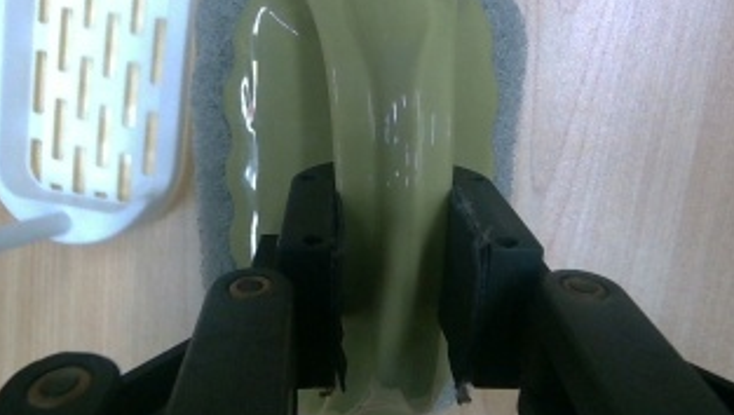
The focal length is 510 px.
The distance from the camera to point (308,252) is 8 centimeters.
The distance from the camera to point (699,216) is 17 centimeters.
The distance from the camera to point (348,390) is 10 centimeters.
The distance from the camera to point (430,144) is 9 centimeters.
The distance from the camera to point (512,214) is 9 centimeters.
